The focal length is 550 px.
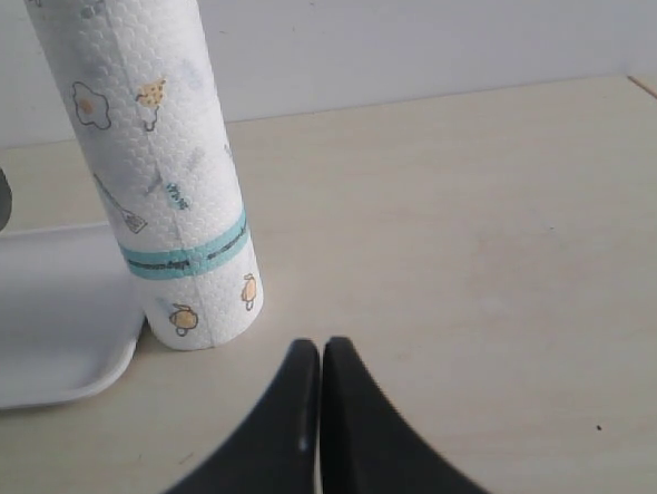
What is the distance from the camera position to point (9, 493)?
30.3cm

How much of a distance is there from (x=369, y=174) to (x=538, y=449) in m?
0.318

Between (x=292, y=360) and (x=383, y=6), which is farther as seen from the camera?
(x=383, y=6)

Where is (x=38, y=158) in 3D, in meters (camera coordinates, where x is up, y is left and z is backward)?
(0.107, 0.353, -0.668)

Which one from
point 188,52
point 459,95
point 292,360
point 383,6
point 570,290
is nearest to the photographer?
point 292,360

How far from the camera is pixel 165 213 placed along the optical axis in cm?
31.3

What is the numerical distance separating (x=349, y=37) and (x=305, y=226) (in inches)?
10.86

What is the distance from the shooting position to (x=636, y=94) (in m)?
0.624

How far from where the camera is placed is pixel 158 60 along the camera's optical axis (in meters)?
0.270

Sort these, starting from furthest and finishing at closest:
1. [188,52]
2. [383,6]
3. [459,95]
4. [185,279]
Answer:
[459,95], [383,6], [185,279], [188,52]

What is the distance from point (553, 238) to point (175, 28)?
31.5 centimetres

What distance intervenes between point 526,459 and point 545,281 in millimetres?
144

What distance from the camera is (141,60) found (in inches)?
10.49

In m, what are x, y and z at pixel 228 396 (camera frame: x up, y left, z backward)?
(-0.091, 0.061, -0.340)

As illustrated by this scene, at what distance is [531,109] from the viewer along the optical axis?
2.041 feet

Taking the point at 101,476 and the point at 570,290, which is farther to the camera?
the point at 570,290

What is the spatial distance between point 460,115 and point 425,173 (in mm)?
139

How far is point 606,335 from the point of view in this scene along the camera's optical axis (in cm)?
34.7

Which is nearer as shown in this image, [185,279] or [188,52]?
[188,52]

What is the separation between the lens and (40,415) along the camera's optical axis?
34.5 centimetres

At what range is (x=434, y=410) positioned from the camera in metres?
0.316

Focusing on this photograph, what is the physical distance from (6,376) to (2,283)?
0.116 metres

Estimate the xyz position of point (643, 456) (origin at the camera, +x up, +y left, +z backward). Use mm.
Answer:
(-104, -157, -281)
